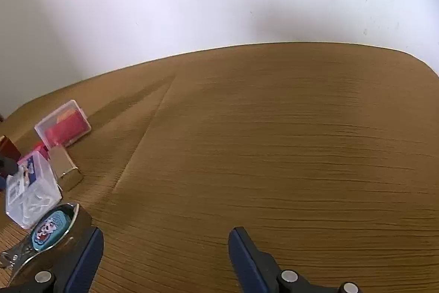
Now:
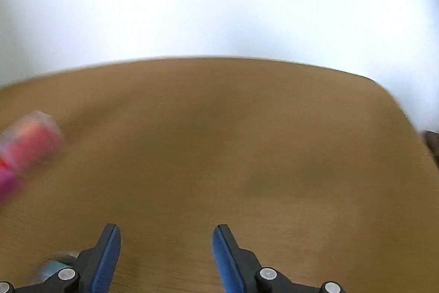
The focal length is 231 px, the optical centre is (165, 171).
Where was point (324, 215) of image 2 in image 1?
[315, 158]
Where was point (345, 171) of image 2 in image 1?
[346, 122]
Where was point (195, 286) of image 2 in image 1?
[170, 216]
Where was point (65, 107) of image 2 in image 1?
[102, 97]
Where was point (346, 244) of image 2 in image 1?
[342, 187]
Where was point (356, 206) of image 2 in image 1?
[357, 152]
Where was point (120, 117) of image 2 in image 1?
[142, 98]
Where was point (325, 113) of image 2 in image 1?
[331, 77]
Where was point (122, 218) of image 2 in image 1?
[125, 166]
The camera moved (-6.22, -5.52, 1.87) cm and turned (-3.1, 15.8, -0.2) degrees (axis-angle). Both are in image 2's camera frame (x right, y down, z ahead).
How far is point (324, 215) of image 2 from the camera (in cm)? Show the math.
Same point in image 1: (315, 158)
Lens distortion: too large to triangulate
Depth ~ 15.7 cm
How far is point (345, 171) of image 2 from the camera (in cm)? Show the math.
Same point in image 1: (346, 122)
Lens distortion: too large to triangulate
Depth ~ 17.9 cm
